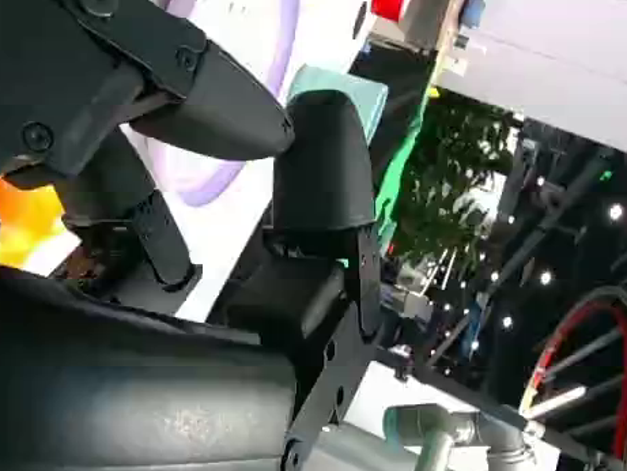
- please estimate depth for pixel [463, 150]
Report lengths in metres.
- ~4.127 m
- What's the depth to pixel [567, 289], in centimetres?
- ~478.2 cm
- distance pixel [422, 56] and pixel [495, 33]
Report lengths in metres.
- ~1.628 m
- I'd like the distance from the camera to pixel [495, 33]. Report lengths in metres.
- ~2.638 m
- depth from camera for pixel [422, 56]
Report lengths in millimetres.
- ~1259 mm
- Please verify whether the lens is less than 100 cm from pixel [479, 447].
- nope
